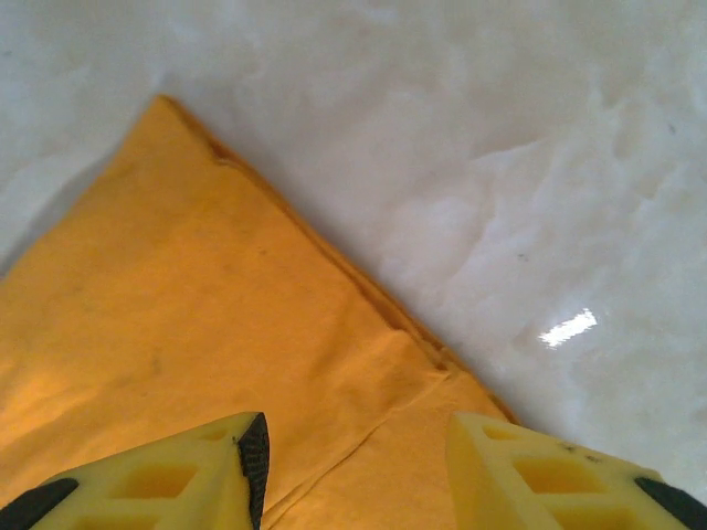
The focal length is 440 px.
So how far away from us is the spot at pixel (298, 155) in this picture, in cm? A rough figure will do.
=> Estimated at 15 centimeters.
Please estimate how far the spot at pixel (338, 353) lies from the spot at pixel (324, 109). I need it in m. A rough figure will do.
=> Somewhere around 0.09 meters.
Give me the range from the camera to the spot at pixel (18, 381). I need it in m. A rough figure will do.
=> I'd say 0.17 meters.
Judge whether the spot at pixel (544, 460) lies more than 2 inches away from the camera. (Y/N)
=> Y
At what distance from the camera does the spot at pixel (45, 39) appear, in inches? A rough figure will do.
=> 6 inches.
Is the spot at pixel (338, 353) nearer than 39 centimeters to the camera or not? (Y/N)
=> Y
